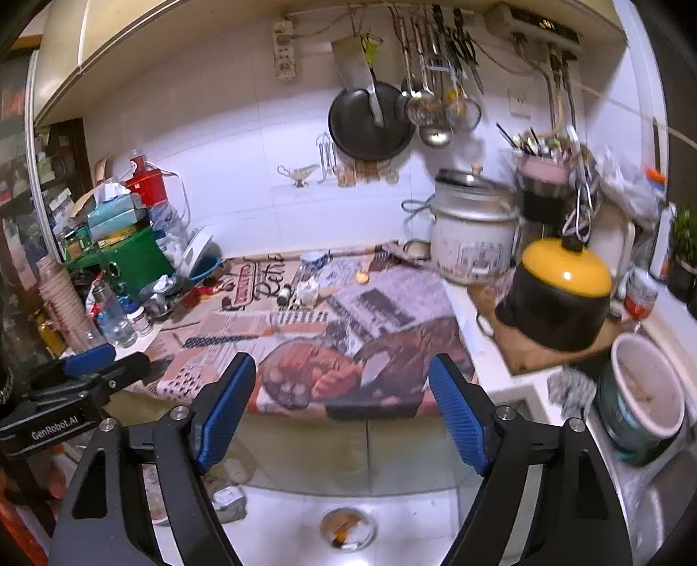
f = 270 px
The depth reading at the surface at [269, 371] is 19.4 in.
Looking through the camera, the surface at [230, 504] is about 29.1 in away.
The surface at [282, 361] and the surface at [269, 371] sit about 1.3 in from each other.
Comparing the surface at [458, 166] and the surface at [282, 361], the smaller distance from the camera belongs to the surface at [282, 361].
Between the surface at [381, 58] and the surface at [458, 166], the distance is 15.8 in.
